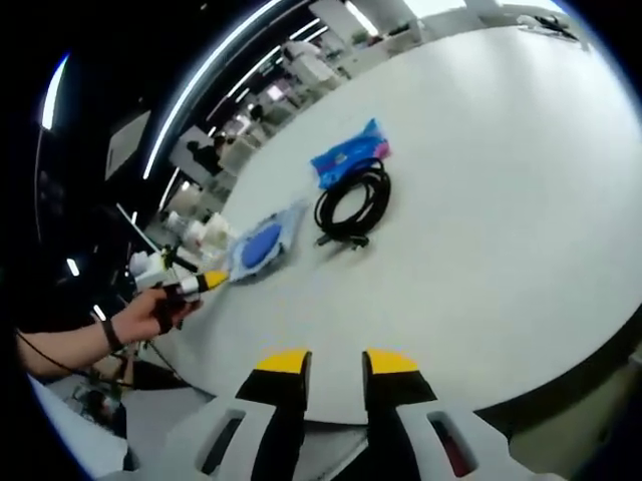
Is the gap between the camera and point (182, 207) smaller than 200 cm?
Answer:
No
Straight-line distance, point (486, 232) to point (220, 118) (centimetres)? Tell me briefly.
Answer:
Roughly 398 cm in a straight line.
Can you tell if point (304, 87) is closer to the camera than point (364, 241)?
Answer:
No
What distance separates point (219, 114) from the camera (centimetres)? Tell me briefly.
Answer:
Depth: 270 cm.
Measure point (364, 241) to point (182, 207), straight line. Use centimetres. Tell me briefly.
Answer:
~470 cm
From this vantage point, how far off is point (220, 118) (centimetres)? Tell me briefly.
Answer:
Close to 275 cm.
